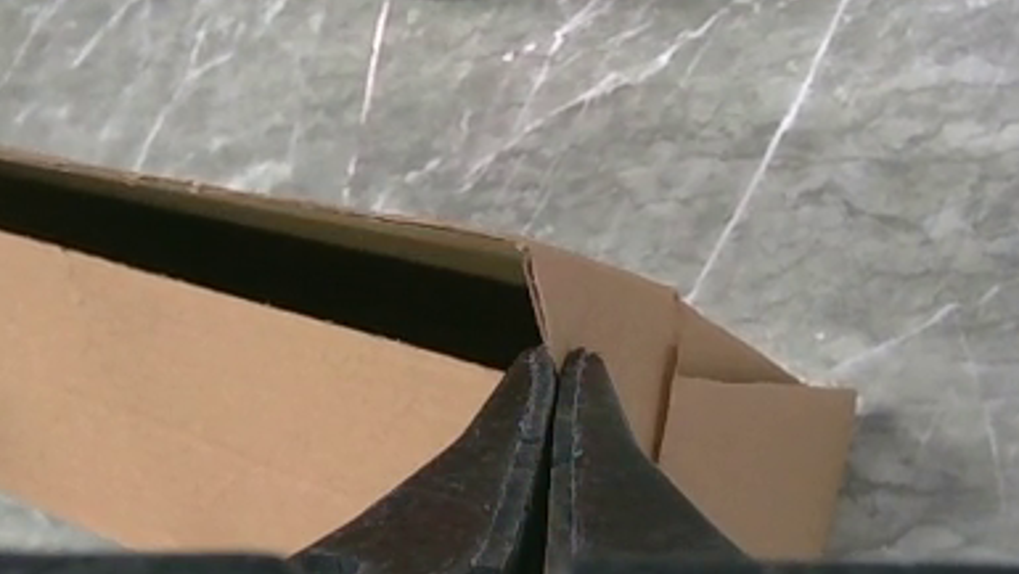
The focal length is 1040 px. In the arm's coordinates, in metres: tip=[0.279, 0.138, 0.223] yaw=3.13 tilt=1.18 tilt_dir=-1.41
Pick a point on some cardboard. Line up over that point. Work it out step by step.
Cardboard: pixel (181, 363)
Spot straight below the gripper: (789, 453)
Error right in the picture ≈ -0.104 m
Error up in the picture ≈ 0.013 m
Picture right, in the arm's axes = (cos(yaw), sin(yaw)) = (cos(3.13), sin(3.13)) = (-1.000, 0.012)
Picture up, in the arm's axes = (-sin(yaw), cos(yaw)) = (-0.012, -1.000)
Move = error right × picture right + error up × picture up = -0.104 × (-1.000, 0.012) + 0.013 × (-0.012, -1.000) = (0.104, -0.014) m
New position = tip + move = (0.279, 0.138) + (0.104, -0.014) = (0.383, 0.124) m
Length of the move = √(0.104² + (-0.014)²) = 0.105 m
Lined up before the move (within 0.02 m)? 0.105 ≥ 0.02, so no
